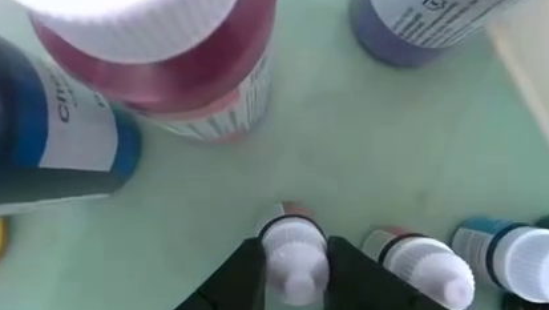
depth at the spot at x=254, y=151: 0.134 m.
the spot at x=321, y=44 camera depth: 0.136 m.
more distant: the spot at x=79, y=100 or the spot at x=407, y=226: The spot at x=407, y=226.
the spot at x=80, y=216 z-depth: 0.131 m.
direct distance the spot at x=254, y=151–the spot at x=407, y=226: 0.053 m.
the spot at x=231, y=288 observed depth: 0.075 m.
the spot at x=165, y=241 observed depth: 0.131 m.
d(the spot at x=165, y=241, the spot at x=80, y=216): 0.028 m.
